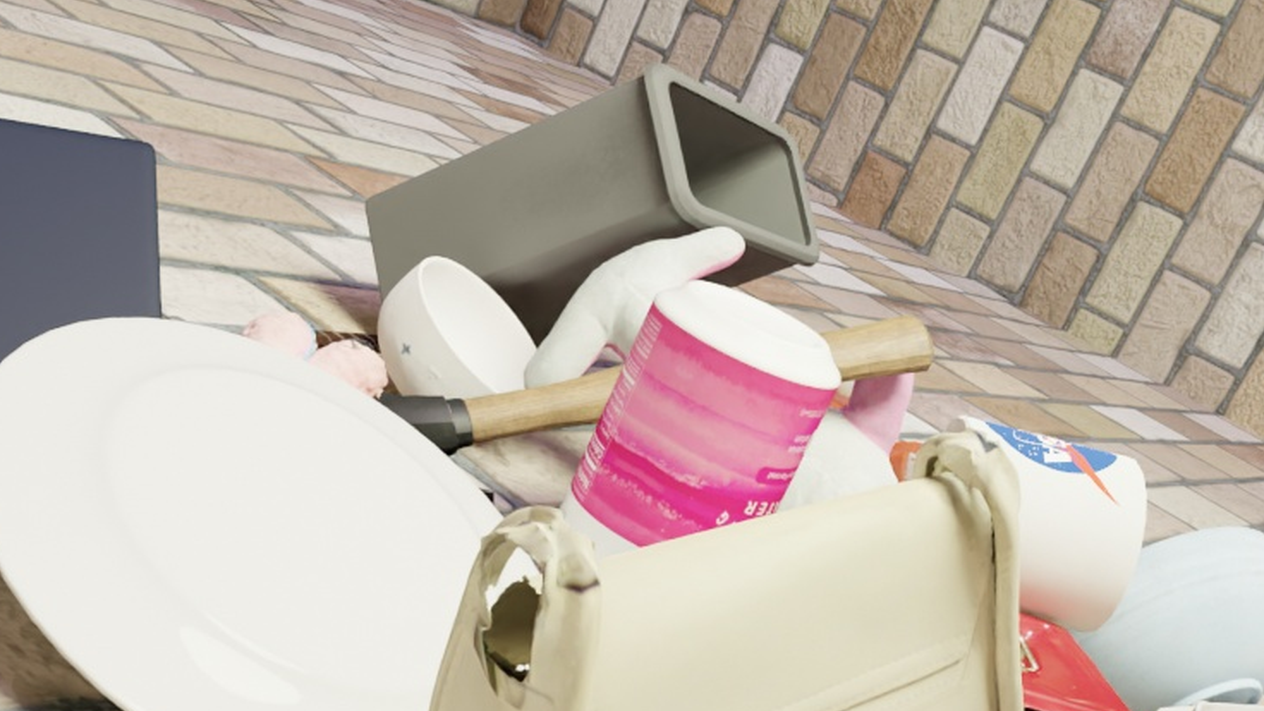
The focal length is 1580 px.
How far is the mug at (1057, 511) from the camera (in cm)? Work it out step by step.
Opposite edges: (1053, 436), (1053, 623)
True size parallel to the image plane ~ 9.6 cm
Size in the image = 623 - 436 = 187 px
Depth = focal length * true size / size in the image = 1580 * 9.6 / 187 = 81.1 cm
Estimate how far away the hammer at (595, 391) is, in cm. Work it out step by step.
Opposite edges: (404, 421), (931, 343)
True size parallel to the image plane ~ 26.7 cm
Size in the image = sqrt((931 - 404)**2 + (421 - 343)**2) = 533 px
Depth = focal length * true size / size in the image = 1580 * 26.7 / 533 = 79.1 cm
